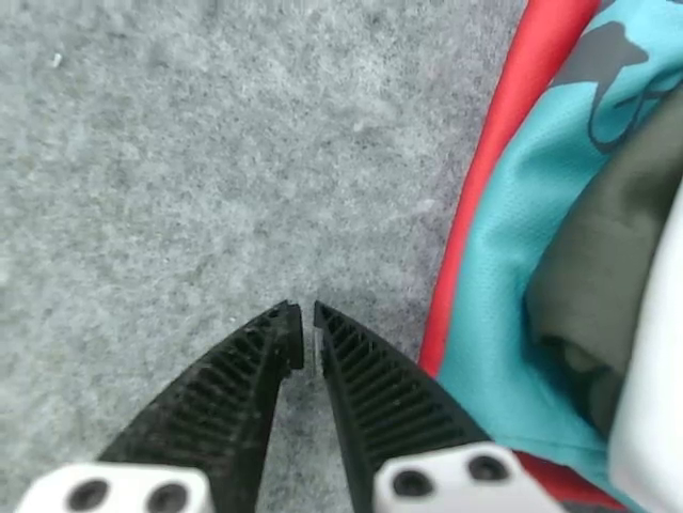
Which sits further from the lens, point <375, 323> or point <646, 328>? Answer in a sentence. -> The farther one is point <375, 323>.
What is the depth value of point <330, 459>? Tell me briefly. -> About 135 mm.
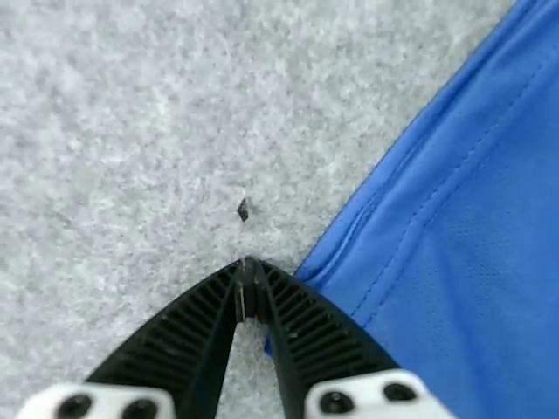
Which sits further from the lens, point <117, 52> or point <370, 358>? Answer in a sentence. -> The farther one is point <117, 52>.
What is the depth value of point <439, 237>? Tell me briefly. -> About 152 mm.
